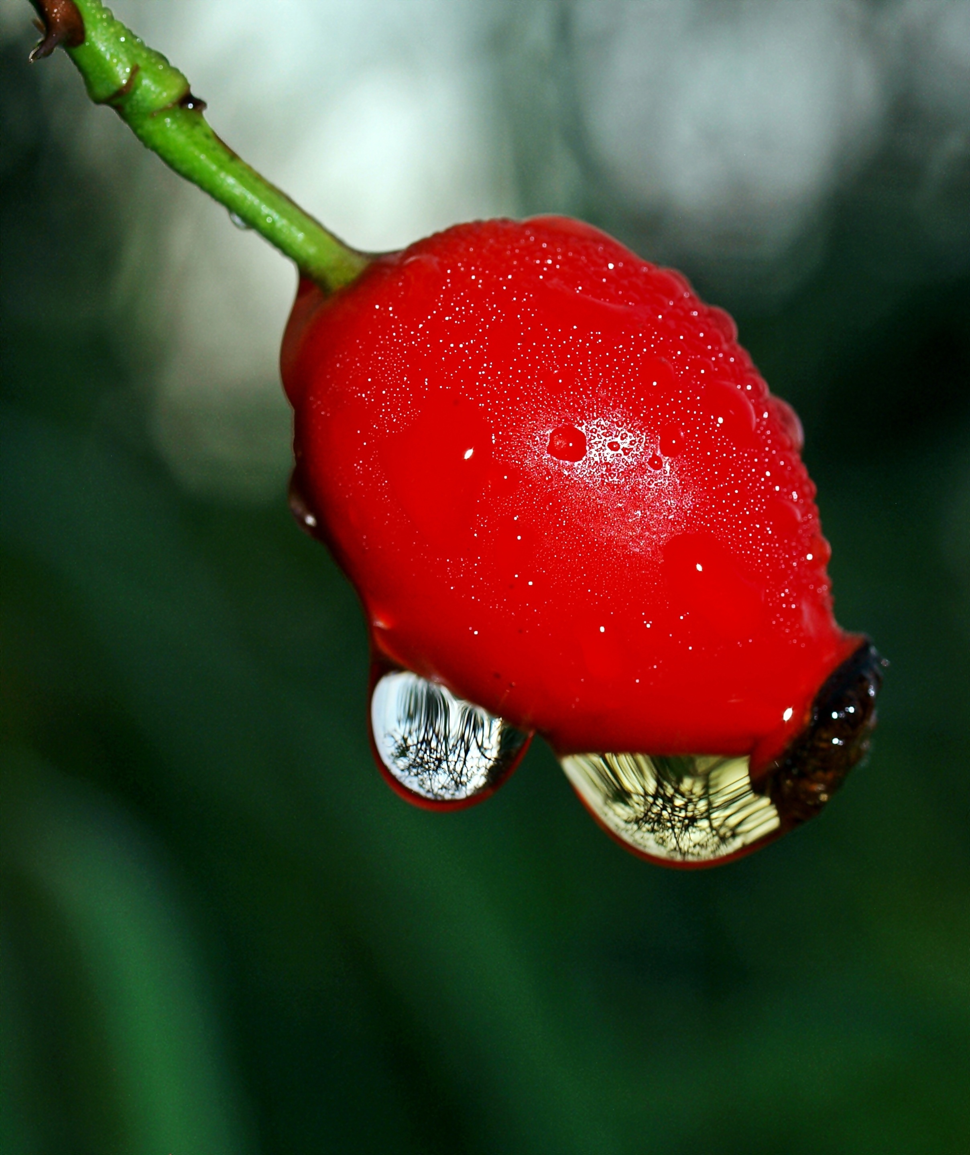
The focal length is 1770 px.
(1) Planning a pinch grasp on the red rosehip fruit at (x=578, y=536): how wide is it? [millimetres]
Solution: 12 millimeters
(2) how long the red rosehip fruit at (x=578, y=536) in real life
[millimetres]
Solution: 17 millimeters
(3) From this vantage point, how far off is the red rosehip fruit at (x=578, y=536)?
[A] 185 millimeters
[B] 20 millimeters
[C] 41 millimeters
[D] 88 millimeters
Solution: [C]
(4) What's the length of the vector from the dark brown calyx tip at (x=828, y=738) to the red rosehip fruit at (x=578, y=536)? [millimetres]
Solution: 8 millimeters
